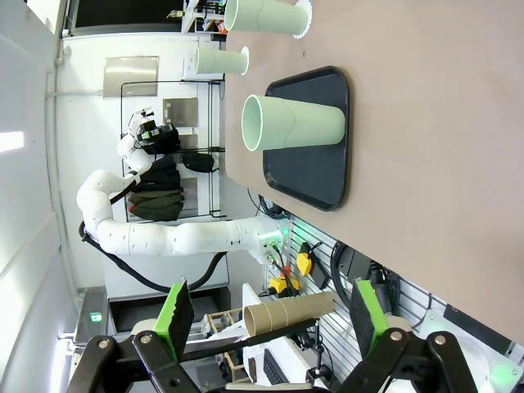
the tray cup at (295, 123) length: 17cm
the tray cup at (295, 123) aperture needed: 7cm
